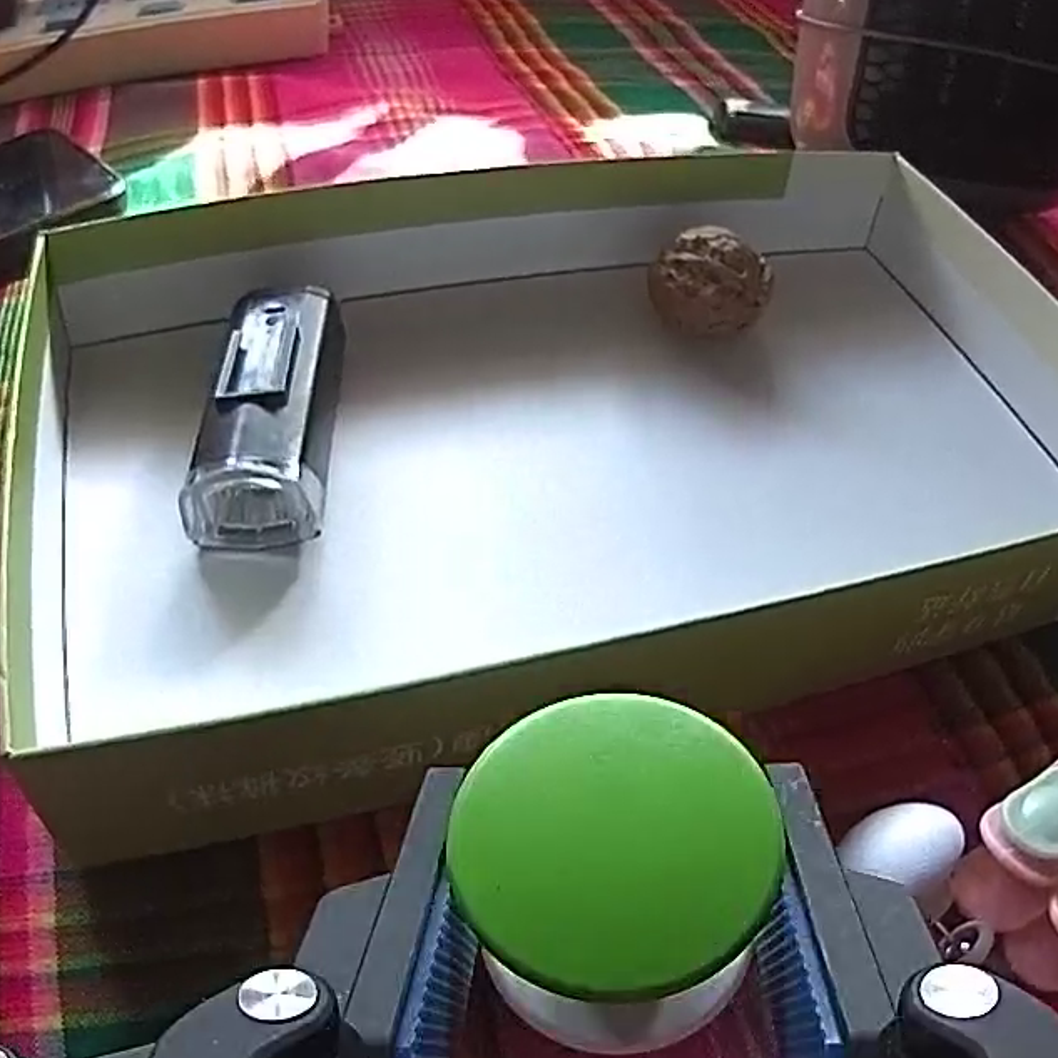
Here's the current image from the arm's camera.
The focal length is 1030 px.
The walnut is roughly 2.9 centimeters across.
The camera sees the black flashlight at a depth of 19.2 centimeters.
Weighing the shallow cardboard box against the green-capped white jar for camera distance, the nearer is the green-capped white jar.
